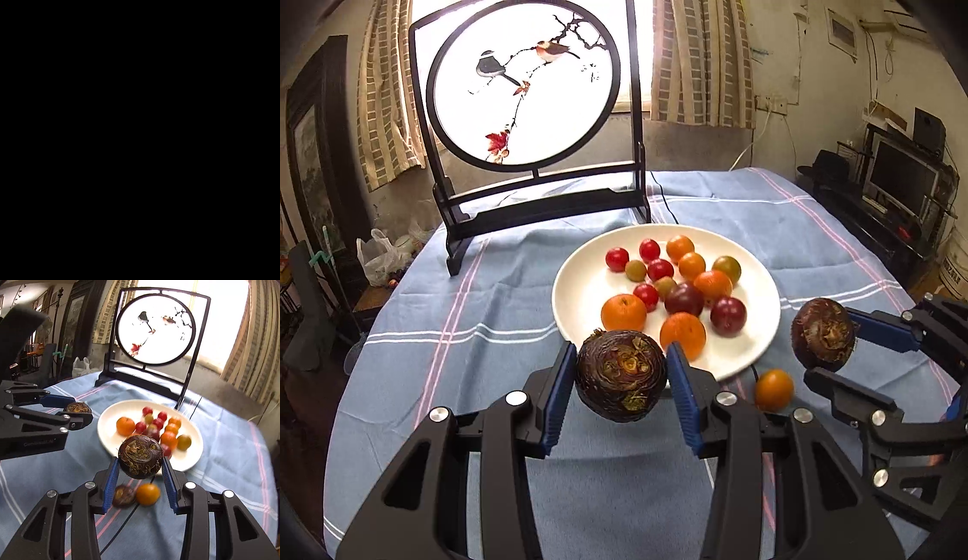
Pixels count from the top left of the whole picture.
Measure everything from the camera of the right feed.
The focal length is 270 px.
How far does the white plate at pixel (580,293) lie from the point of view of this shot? About 30.8 centimetres
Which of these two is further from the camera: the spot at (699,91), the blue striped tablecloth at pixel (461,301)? The spot at (699,91)
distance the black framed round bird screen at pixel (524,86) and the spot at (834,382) About 45.8 centimetres
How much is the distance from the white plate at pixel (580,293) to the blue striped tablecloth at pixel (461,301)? About 18.0 centimetres
